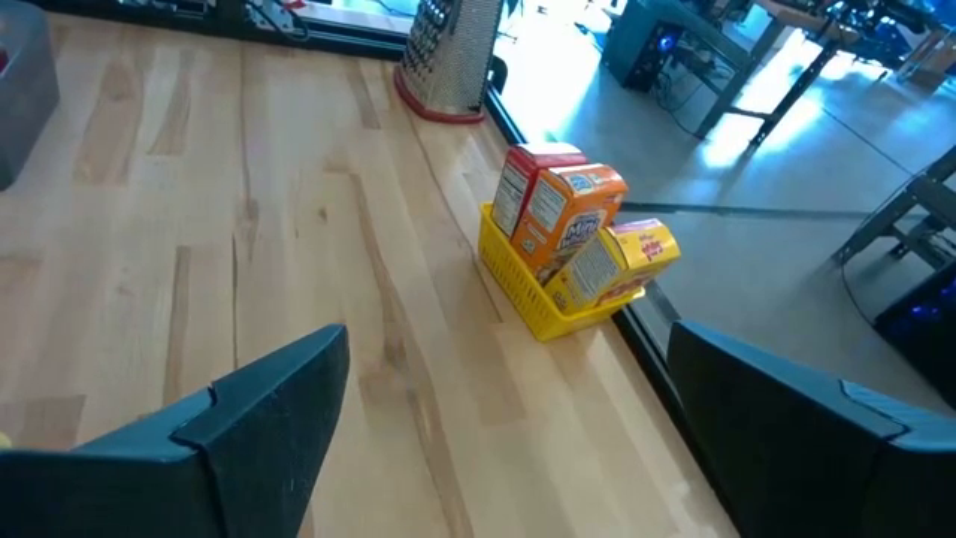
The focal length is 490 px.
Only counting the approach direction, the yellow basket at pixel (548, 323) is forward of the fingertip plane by 12 in.
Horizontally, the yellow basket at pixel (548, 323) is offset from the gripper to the right.
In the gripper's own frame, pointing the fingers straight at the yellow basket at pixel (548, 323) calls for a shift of 2 in right and 6 in down.
